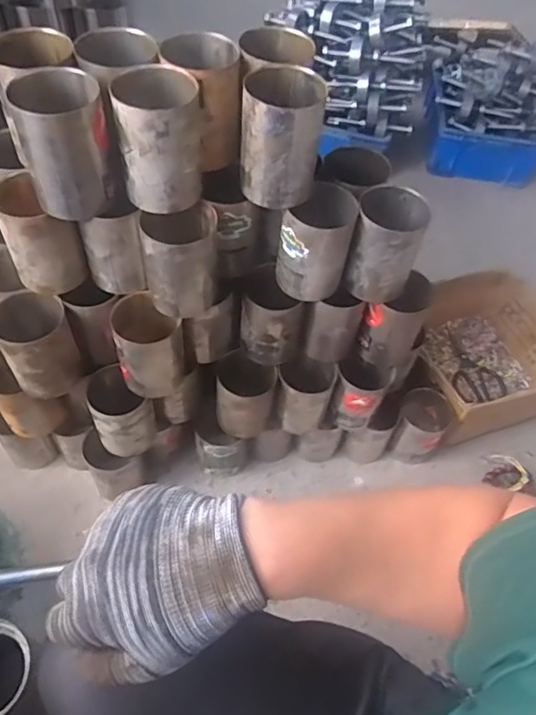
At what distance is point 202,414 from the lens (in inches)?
37.21

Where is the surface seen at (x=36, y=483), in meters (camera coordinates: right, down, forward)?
(-0.409, 0.223, 0.980)

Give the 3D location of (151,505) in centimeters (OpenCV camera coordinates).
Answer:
(-7.3, 9.3, 34.8)

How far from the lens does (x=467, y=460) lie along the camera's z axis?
1031 millimetres

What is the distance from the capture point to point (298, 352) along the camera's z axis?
33.83 inches

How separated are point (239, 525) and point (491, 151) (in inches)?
59.48

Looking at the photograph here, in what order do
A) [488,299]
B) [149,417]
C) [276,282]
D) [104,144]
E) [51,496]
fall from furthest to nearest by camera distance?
1. [488,299]
2. [51,496]
3. [149,417]
4. [276,282]
5. [104,144]

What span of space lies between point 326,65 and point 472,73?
1.421ft

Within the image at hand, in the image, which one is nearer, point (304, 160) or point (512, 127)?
point (304, 160)

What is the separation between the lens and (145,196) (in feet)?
2.117

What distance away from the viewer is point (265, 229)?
2.541 feet

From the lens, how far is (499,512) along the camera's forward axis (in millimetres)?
421

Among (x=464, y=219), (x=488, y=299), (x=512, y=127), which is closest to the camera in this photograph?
(x=488, y=299)

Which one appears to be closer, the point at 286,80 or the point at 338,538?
the point at 338,538

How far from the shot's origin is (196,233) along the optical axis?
27.52 inches

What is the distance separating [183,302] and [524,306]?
78.3cm

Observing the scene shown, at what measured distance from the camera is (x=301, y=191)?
676 millimetres

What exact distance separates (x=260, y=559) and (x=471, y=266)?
1630 millimetres

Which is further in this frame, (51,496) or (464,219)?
(464,219)

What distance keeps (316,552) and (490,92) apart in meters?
1.507

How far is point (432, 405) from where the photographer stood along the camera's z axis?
1.040 metres

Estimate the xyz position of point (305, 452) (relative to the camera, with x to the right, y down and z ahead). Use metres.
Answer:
(0.068, 0.174, 1.013)

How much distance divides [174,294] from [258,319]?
13.3cm
